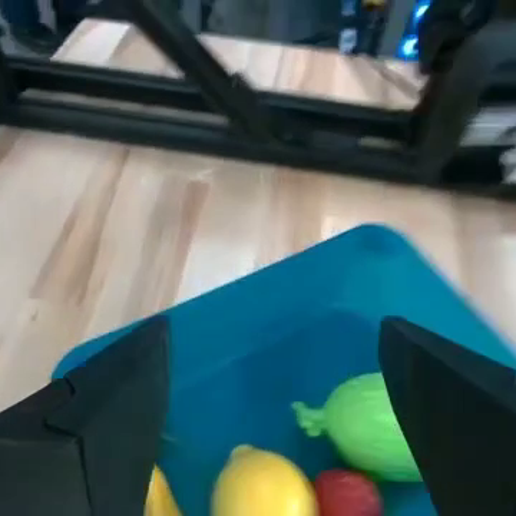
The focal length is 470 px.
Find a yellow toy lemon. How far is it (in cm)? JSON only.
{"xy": [264, 488], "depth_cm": 18.6}
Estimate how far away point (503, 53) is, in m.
0.127
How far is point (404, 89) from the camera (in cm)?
44.0
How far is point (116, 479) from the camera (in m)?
0.069
